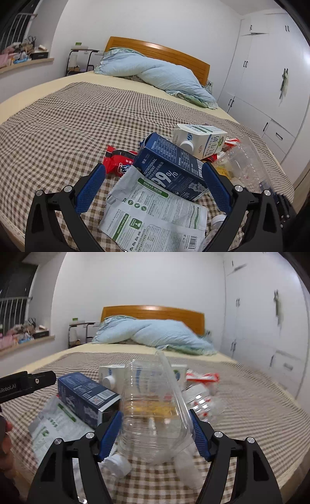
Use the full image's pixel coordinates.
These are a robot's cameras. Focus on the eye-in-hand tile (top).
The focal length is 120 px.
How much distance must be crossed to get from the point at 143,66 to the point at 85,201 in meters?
1.355

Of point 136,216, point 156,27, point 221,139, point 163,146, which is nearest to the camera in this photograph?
point 136,216

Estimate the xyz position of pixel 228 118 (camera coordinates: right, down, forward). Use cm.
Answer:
(73.0, -11.4, 99.7)

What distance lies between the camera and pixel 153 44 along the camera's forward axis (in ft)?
4.968

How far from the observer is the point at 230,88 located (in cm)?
170.6

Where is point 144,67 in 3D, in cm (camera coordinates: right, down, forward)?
(-8.8, -68.7, 119.3)

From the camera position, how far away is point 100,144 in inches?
10.60

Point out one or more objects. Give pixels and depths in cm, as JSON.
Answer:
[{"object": "checked bedspread", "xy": [58, 124], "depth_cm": 27.5}, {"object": "dark blue supplement box", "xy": [170, 166], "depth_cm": 17.2}, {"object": "white-and-green foil pouch", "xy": [155, 213], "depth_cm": 15.1}]

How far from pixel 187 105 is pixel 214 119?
235mm

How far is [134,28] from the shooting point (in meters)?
1.387

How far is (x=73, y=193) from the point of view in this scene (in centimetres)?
6.4

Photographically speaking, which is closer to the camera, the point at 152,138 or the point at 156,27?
the point at 152,138

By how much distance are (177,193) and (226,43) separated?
2527mm

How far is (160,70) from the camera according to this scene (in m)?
1.127

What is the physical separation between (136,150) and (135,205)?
0.508 feet

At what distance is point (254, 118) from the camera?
1.128 m

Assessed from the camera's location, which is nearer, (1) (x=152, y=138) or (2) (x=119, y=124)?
(1) (x=152, y=138)

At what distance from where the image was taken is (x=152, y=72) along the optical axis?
1.158 metres
